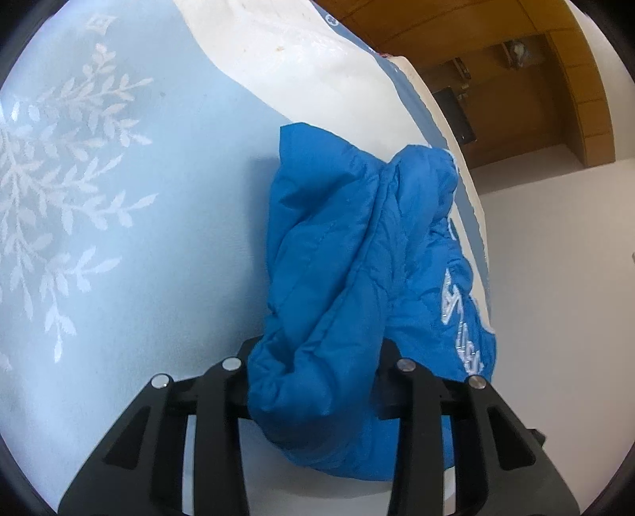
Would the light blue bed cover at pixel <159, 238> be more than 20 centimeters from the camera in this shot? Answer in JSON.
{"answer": false}
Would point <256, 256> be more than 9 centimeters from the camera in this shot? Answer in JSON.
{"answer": true}
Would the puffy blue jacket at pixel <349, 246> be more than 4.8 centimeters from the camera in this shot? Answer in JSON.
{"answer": true}
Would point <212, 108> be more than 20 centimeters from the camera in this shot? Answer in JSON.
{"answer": false}
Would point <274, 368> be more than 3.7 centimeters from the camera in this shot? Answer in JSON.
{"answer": true}
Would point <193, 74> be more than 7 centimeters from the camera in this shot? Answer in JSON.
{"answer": true}
